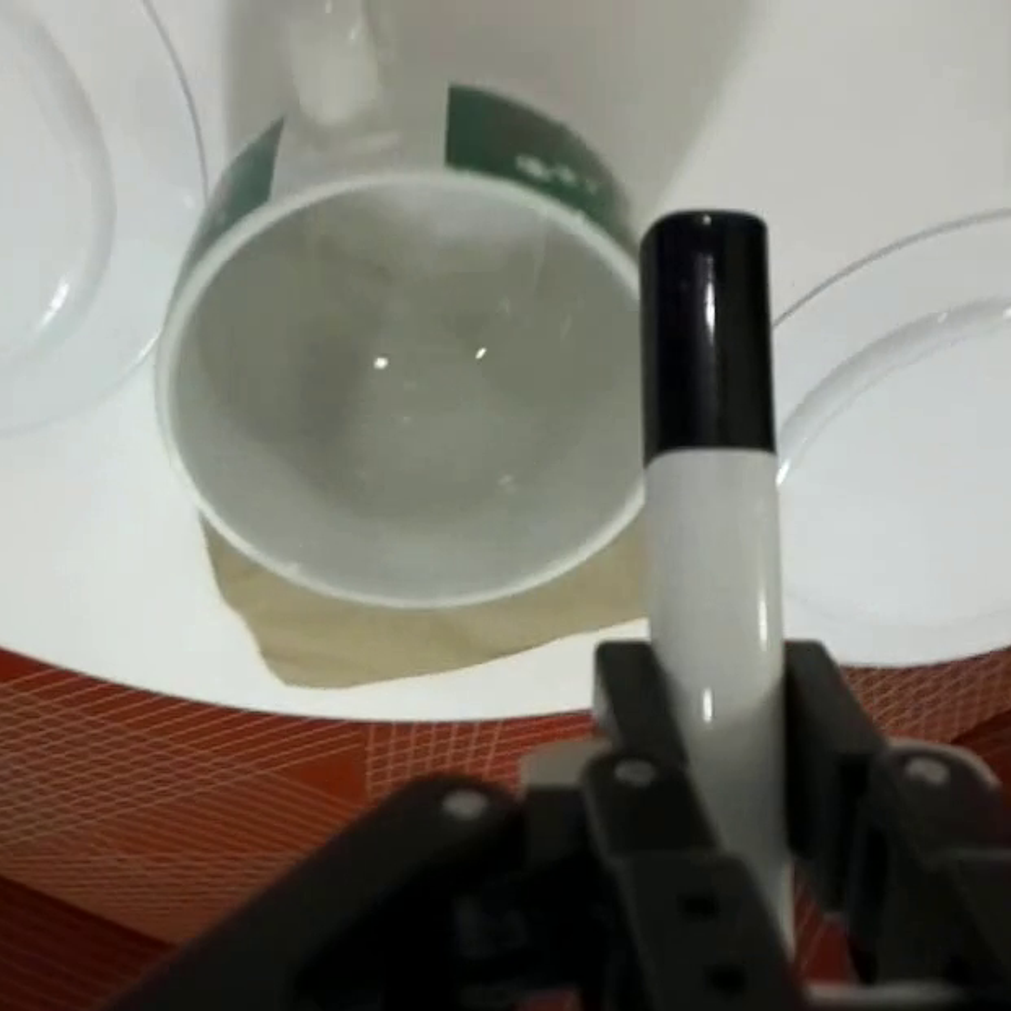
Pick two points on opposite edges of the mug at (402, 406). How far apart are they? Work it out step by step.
Physical size ≈ 12.3 cm
Edges: (328, 594), (523, 102)
Size in the image = √((523 - 328)² + (594 - 102)²) = 529 px
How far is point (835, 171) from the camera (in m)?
0.33
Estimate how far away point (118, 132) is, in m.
0.31
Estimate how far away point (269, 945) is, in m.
0.10
